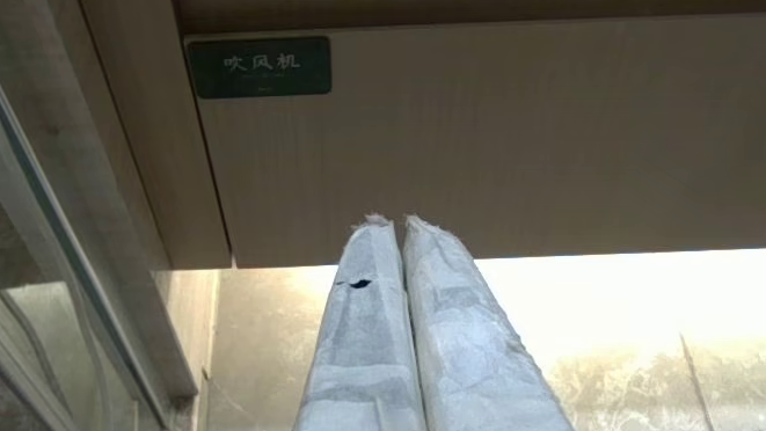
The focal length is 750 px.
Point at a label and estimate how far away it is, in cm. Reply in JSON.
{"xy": [259, 66], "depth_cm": 55.0}
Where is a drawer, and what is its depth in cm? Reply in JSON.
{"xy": [633, 134], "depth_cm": 61.5}
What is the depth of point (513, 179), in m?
0.657
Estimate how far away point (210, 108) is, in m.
0.581
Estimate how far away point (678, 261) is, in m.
1.002
